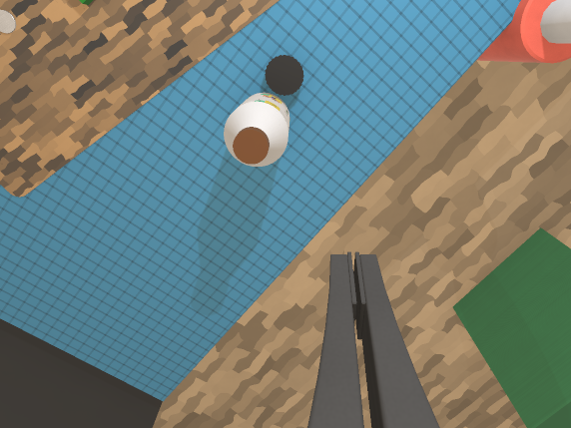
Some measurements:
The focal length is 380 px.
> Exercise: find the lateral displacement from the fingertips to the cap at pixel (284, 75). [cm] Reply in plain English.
About 4.8 cm to the left, I think.
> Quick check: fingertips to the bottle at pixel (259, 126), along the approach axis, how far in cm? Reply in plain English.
Around 23.9 cm to go.
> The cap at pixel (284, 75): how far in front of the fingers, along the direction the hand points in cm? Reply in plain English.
Estimated 36.0 cm.
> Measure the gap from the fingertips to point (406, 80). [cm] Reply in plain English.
About 40.3 cm.
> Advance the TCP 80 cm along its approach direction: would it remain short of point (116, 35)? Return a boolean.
false
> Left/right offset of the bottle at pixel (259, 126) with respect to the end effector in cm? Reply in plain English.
Something like 6.1 cm to the left.
